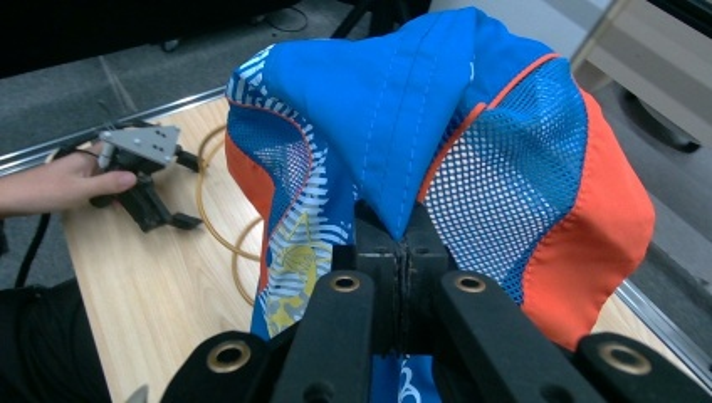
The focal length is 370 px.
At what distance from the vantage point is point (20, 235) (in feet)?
3.793

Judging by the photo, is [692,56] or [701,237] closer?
[692,56]

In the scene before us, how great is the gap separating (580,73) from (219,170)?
1.438 meters

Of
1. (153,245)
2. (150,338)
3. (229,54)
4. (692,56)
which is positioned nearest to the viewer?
(150,338)

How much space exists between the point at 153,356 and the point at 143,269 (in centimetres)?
11.0

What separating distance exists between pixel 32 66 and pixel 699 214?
2527 mm

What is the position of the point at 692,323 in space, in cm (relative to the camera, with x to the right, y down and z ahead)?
(108.8, 39.5, 117.2)

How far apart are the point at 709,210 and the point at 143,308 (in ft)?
6.348

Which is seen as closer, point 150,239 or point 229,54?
point 150,239

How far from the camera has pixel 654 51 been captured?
1.127 metres

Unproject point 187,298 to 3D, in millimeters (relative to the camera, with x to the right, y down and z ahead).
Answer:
(-206, 119, 446)

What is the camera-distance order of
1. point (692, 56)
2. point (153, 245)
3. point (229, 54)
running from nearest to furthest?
point (153, 245)
point (692, 56)
point (229, 54)

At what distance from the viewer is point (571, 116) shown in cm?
10.8

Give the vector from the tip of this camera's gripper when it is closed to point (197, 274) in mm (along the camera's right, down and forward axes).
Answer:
(-210, 87, 351)

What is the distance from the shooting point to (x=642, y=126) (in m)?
1.659

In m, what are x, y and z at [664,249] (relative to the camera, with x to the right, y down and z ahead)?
(1.114, 0.174, 1.306)

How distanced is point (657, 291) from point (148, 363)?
1491 mm

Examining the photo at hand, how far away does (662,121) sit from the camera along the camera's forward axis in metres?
1.609

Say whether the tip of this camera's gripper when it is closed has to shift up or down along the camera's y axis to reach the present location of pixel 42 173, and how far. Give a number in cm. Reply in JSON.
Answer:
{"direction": "up", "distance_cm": 3.7}

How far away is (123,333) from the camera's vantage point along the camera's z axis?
41.7cm

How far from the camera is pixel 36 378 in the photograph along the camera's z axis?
0.455m

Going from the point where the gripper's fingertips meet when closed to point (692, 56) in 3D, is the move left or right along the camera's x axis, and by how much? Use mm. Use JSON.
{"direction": "right", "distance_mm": 976}

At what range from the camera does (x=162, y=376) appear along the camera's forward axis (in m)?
0.399

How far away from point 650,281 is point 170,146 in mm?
1502

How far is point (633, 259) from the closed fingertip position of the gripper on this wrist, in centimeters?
8.0

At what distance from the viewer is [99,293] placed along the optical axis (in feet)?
1.436

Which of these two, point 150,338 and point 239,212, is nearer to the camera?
point 150,338
